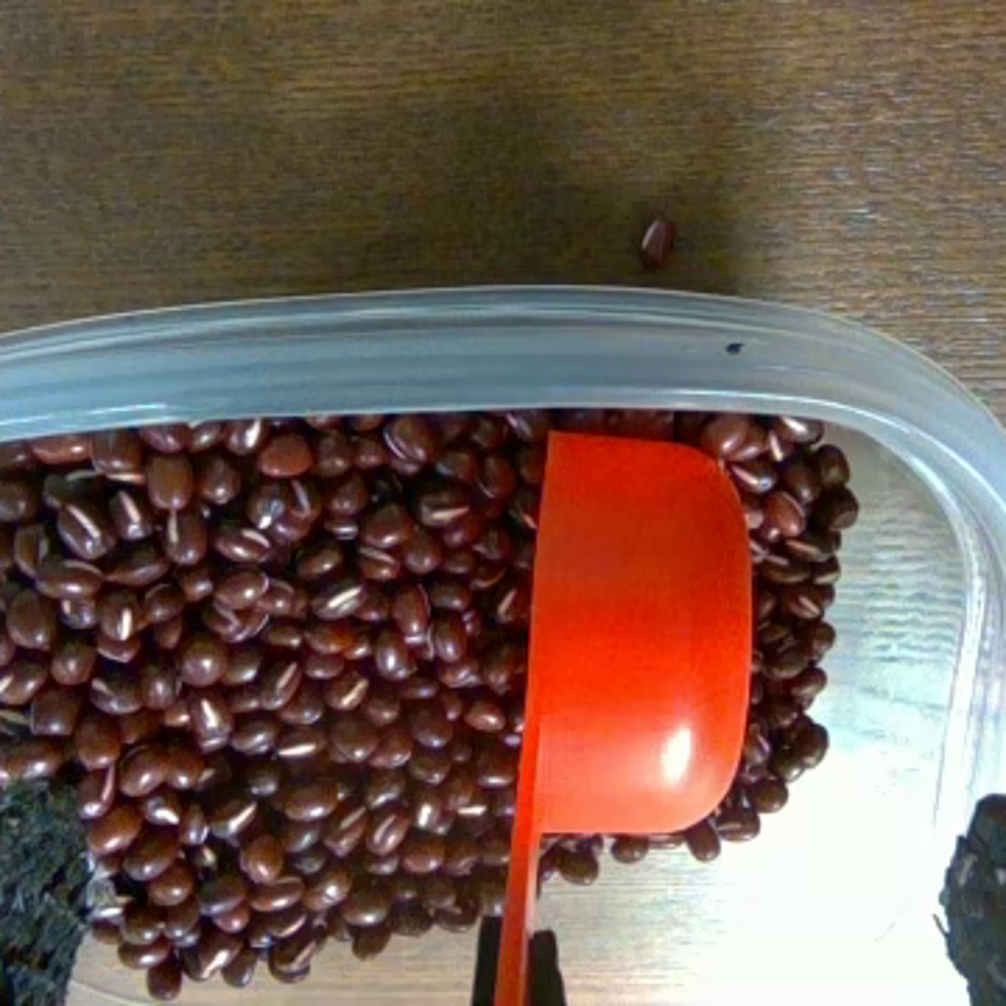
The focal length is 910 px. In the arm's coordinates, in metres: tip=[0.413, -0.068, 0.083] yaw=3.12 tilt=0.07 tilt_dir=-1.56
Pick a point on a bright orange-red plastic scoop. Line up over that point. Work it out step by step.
Bright orange-red plastic scoop: pixel (641, 560)
Spot straight below the gripper: (531, 730)
Offset right in the image ≈ 0.013 m
Offset up in the image ≈ 0.019 m
Image right, in the arm's axes = (cos(yaw), sin(yaw)) = (cos(3.12), sin(3.12)) = (-1.000, 0.022)
Image up, in the arm's axes = (-sin(yaw), cos(yaw)) = (-0.022, -1.000)
Move = offset right × image right + offset up × image up = 0.013 × (-1.000, 0.022) + 0.019 × (-0.022, -1.000) = (-0.013, -0.019) m
Goal = tip + move = (0.413, -0.068) + (-0.013, -0.019) = (0.400, -0.087) m
Length of the move = √((-0.013)² + (-0.019)²) = 0.023 m
Already lined up (within 0.02 m)? 0.023 ≥ 0.02, so no
